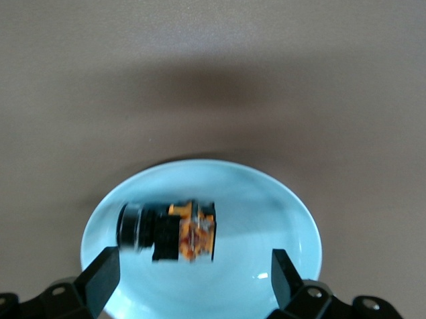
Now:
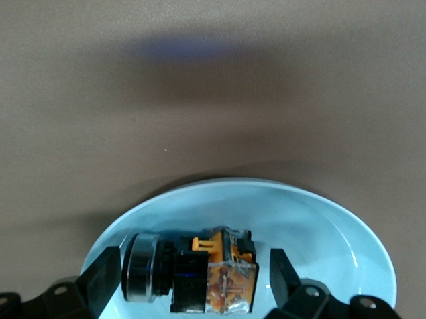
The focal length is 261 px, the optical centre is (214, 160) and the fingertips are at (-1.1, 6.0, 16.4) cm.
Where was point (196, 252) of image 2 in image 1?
[171, 215]
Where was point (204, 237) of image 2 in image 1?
[179, 204]
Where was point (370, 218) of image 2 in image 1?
[304, 193]
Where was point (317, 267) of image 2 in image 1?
[266, 233]
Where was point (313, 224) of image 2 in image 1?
[262, 198]
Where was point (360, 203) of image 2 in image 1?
[297, 182]
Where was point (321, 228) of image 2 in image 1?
[268, 201]
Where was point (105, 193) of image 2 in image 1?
[101, 173]
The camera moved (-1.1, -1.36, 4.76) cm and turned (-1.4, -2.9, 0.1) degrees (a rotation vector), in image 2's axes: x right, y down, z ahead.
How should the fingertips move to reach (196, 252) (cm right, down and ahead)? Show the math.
Match in image 1: (171, 215)
Lens distortion: small
Corrected for the turn = (171, 215) rotated by (1.4, 2.9, -0.1) degrees = (185, 208)
Shift in y = 208 - 252 = -44 px
Pixels from centre = 208 - 160 = 48 px
Depth = (focal length * move down - pixels from centre * move ahead) / shift = (261 * (-1.36) - 48 * 4.76) / (-44) = (-354.96 - 228.48) / (-44) = -583.44 / (-44) = 13.3 cm
Right of the camera = (x - centre x) * depth / focal length = (196 - 214) * 13.3 / 261 = -0.9 cm
Down from the camera = (y - centre y) * depth / focal length = (252 - 160) * 13.3 / 261 = 4.7 cm
From the fingertips = (right, down, depth) - fingertips = (-0.9, 4.7, 13.3) - (-1.1, 6.0, 16.4) = (0.2, -1.3, -3.1) cm
Would the fingertips close on that exact spot? maybe
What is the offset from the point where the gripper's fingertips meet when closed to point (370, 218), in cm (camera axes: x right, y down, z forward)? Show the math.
Match in image 1: (304, 193)
Lens distortion: small
Corrected for the turn = (304, 193) rotated by (1.4, 2.9, -0.1) degrees = (319, 187)
Shift in x = 319 - 370 = -51 px
Pixels from centre = 319 - 214 = 105 px
Depth = (focal length * move right - pixels from centre * move ahead) / shift = (261 * (-1.1) - 105 * 4.76) / (-51) = (-287.1 - 499.8) / (-51) = -786.9 / (-51) = 15.4 cm
Right of the camera = (x - centre x) * depth / focal length = (370 - 214) * 15.4 / 261 = 9.2 cm
Down from the camera = (y - centre y) * depth / focal length = (218 - 160) * 15.4 / 261 = 3.4 cm
From the fingertips = (right, down, depth) - fingertips = (9.2, 3.4, 15.4) - (-1.1, 6.0, 16.4) = (10.3, -2.6, -1.0) cm
Would the fingertips close on that exact spot? no
